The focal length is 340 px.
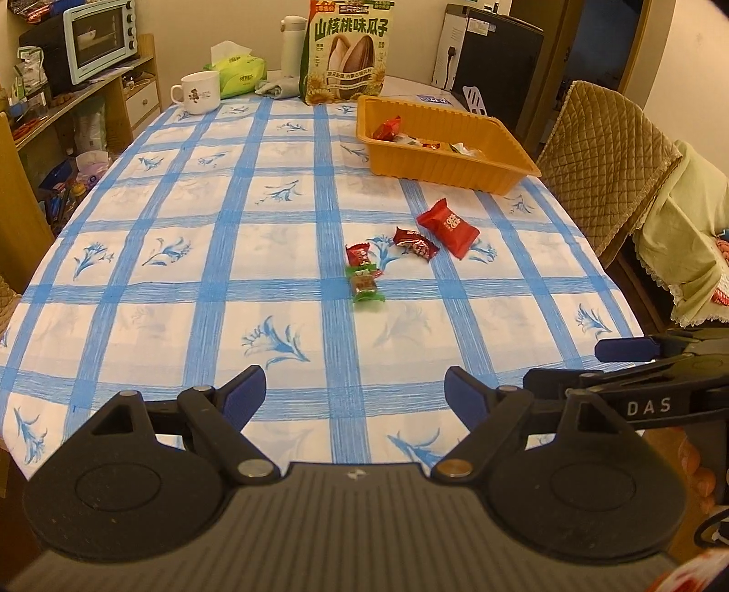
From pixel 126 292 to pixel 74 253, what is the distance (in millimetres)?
132

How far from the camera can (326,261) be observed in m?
0.348

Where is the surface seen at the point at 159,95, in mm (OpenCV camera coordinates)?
(-889, -868, 1166)

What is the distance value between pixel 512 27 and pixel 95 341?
1.320 metres

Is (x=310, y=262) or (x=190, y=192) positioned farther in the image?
(x=190, y=192)

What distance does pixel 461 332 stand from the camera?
0.306m

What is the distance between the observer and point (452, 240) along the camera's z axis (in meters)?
0.372

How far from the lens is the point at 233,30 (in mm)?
1025

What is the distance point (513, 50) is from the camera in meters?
0.863

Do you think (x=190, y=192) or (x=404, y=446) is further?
(x=190, y=192)

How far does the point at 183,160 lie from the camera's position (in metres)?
0.466

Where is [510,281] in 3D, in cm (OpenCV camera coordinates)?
(17.6, -0.7, 36.0)

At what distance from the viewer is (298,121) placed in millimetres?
585

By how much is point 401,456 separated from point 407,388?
0.058 m

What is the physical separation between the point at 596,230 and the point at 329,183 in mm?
794

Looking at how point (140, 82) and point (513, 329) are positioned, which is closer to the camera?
point (513, 329)

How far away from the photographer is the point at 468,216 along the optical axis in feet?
1.424

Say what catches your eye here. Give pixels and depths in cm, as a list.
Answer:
- small red candy [358,254]: 33.1 cm
- worktop [136,254]: 32.7 cm
- green-wrapped candy [364,286]: 31.2 cm
- small dark-red candy [414,243]: 36.1 cm
- tall sunflower-seed bag [348,49]: 58.2 cm
